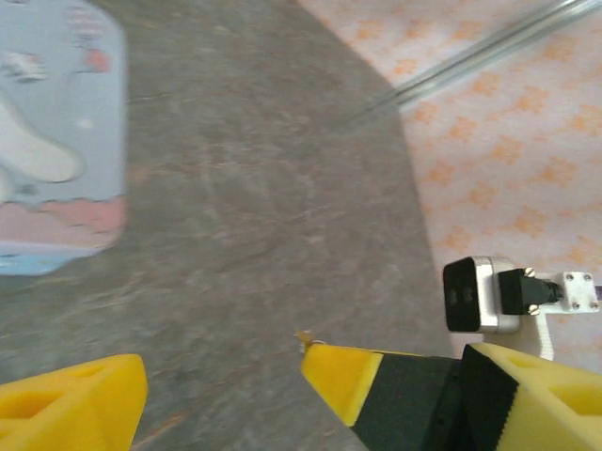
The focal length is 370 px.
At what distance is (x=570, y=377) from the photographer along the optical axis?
0.234ft

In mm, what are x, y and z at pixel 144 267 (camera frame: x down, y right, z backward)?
(28, -103, -251)

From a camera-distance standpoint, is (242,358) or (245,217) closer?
(242,358)

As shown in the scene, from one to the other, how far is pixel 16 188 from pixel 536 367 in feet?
0.577

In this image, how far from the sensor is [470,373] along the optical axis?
0.088 m

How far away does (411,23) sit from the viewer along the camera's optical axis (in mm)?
641

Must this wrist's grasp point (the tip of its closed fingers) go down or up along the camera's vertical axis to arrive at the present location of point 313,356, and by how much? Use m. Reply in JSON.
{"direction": "down", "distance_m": 0.030}

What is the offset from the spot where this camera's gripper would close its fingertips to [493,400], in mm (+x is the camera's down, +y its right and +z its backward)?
(3, 41, 15)

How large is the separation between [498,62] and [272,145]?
56.9 cm

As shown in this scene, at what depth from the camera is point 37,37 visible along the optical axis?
0.162m

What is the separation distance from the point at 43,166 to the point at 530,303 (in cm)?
22.9

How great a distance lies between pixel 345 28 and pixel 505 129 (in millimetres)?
349

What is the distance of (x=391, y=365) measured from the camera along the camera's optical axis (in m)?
0.168

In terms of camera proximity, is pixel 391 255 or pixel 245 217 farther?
pixel 391 255

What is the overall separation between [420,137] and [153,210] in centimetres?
66.9

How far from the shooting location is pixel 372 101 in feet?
2.170

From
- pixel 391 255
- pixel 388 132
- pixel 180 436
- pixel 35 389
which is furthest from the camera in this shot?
pixel 388 132

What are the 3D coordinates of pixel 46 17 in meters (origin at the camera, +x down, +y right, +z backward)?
(-0.095, -0.114, -0.167)

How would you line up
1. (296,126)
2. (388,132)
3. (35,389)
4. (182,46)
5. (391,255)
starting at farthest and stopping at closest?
1. (388,132)
2. (391,255)
3. (296,126)
4. (182,46)
5. (35,389)

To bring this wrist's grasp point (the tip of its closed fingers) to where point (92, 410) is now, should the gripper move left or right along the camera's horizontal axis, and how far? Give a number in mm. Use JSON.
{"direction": "left", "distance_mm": 42}

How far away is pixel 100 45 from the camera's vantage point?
0.184 meters

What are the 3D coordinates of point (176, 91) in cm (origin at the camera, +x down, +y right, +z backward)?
(-11.6, -10.3, -31.5)

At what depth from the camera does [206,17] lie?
372 millimetres

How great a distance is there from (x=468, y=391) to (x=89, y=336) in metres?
0.206

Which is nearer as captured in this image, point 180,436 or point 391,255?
point 180,436

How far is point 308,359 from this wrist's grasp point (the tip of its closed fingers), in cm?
9.8

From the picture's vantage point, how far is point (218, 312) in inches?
11.30
